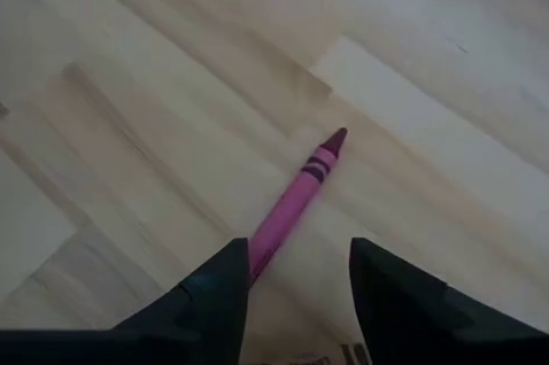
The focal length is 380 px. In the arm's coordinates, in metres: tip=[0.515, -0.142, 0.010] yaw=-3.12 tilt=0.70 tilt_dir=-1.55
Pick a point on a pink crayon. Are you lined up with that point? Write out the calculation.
Pink crayon: pixel (290, 204)
Spot straight below the gripper: (299, 257)
Offset right in the picture: about -0.004 m
Offset up in the picture: about 0.016 m
Picture right, in the arm's axes = (cos(yaw), sin(yaw)) = (cos(-3.12), sin(-3.12)) = (-1.000, -0.022)
Picture up, in the arm's axes = (-sin(yaw), cos(yaw)) = (0.022, -1.000)
Move = offset right * picture right + offset up * picture up = -0.004 * (-1.000, -0.022) + 0.016 * (0.022, -1.000) = (0.004, -0.016) m
New position = tip + move = (0.515, -0.142) + (0.004, -0.016) = (0.519, -0.158) m
Length of the move = sqrt(0.004^2 + (-0.016)^2) = 0.016 m
Lined up (within 0.02 m)? 0.016 < 0.02, so yes
